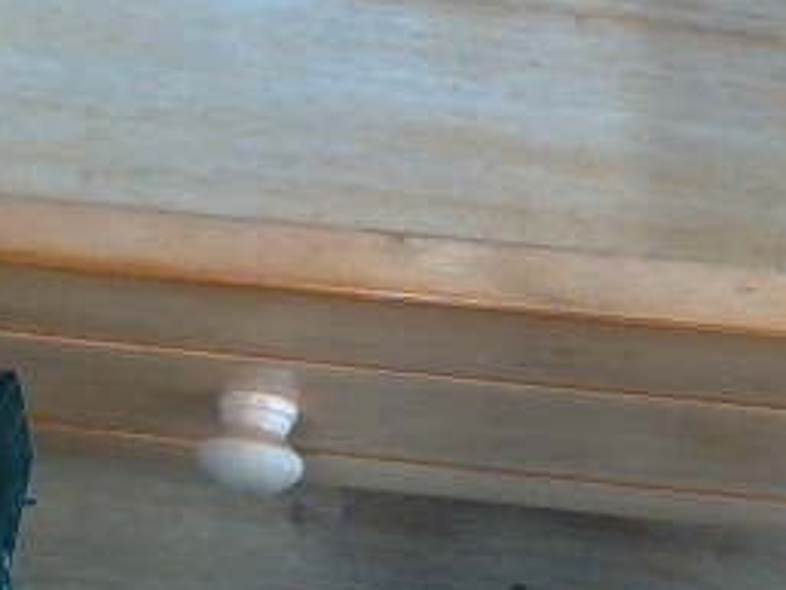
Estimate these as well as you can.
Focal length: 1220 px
What's the length of the vector from the round knob located at (255, 438) to the drawer located at (347, 270)? Write numbers in words.
=> seven centimetres
Seen from the camera, which is farther off, the round knob located at (255, 438) or the drawer located at (347, 270)?
=> the round knob
check: width of the round knob located at (255, 438) < 3 centimetres?
=> yes
